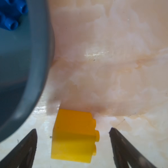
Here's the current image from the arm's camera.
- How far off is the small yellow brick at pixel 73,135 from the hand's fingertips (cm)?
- 1.3cm
